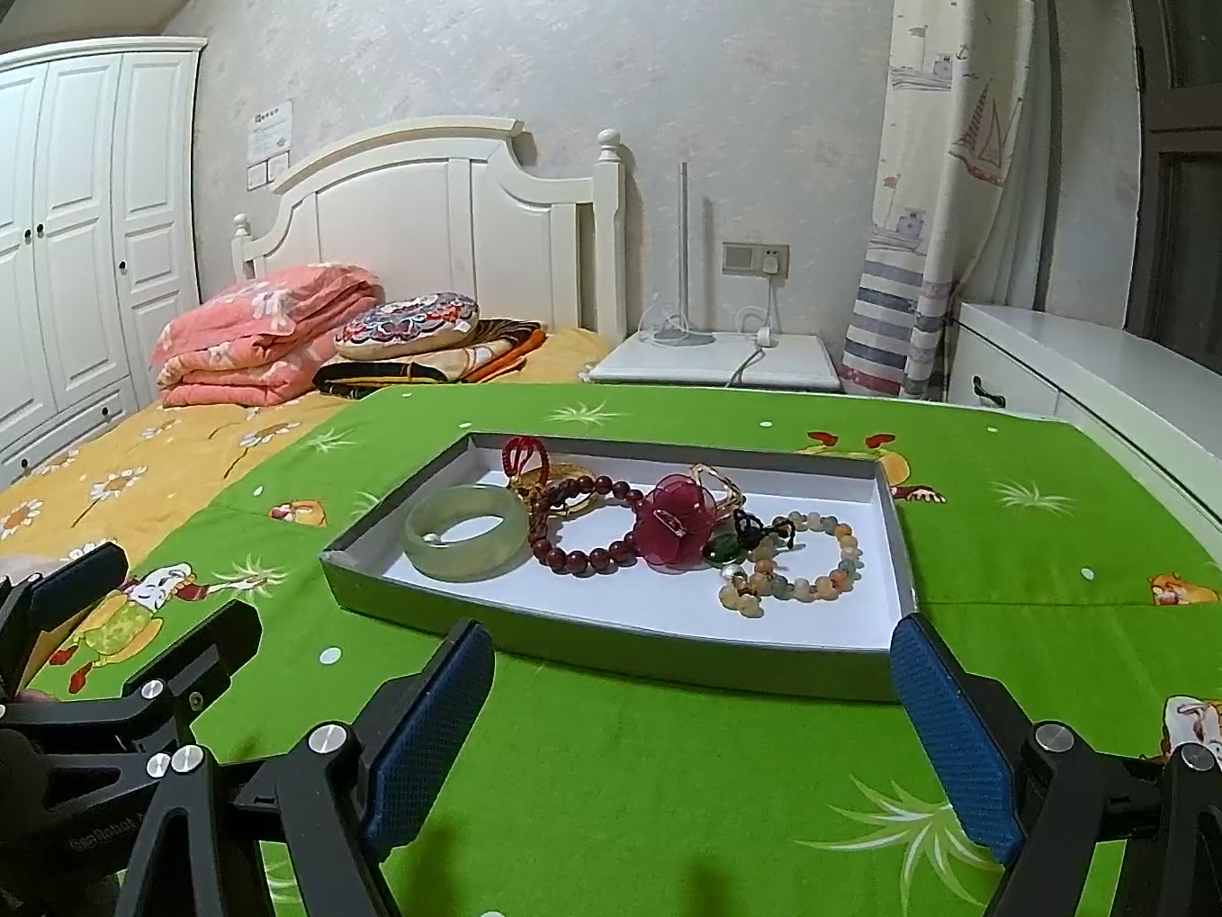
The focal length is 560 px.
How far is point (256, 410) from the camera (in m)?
1.083
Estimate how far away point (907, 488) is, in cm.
37.1
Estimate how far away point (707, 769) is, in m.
0.186
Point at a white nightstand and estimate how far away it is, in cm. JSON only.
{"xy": [797, 364], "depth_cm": 118.6}
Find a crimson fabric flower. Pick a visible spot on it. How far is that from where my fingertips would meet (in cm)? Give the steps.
Where the fingertips would meet: at (698, 632), depth ≈ 12.9 cm
Crimson fabric flower: at (678, 511), depth ≈ 29.0 cm
Forward = object depth - fingertip depth = 29.0 - 12.9 = 16.1 cm
Right of the fingertips ≈ -1.0 cm
Down from the fingertips ≈ -2.0 cm
Straight-line distance = √(forward² + right² + down²) = √(16.1² + (-1.0)² + (-2.0)²) = 16.3 cm
